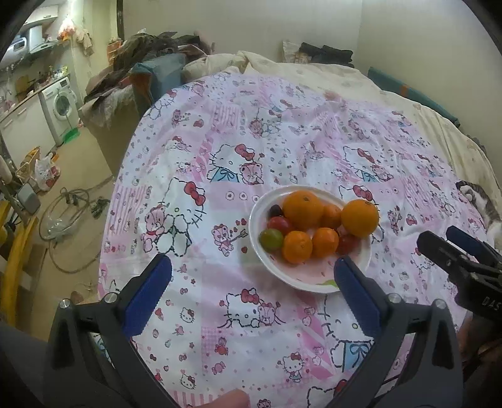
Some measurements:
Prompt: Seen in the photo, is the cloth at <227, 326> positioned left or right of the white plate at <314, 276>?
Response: left

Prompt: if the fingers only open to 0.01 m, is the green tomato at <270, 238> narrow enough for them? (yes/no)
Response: no

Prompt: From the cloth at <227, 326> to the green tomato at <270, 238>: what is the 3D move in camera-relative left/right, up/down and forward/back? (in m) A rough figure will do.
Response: right by 0.05 m, up by 0.09 m, forward by 0.07 m

